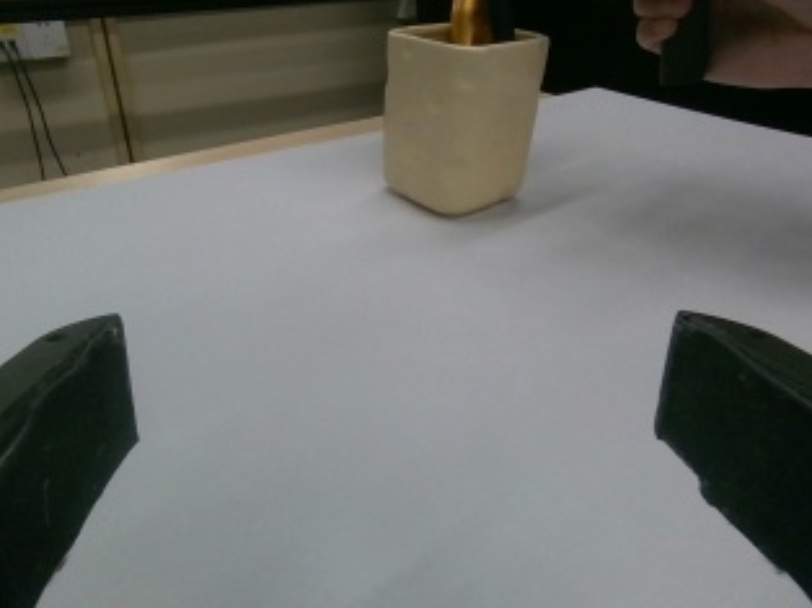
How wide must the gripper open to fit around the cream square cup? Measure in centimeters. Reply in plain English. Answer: I'd put it at 9.4 centimetres.
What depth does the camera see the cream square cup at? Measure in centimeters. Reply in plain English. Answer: The camera is 32.8 centimetres from the cream square cup.
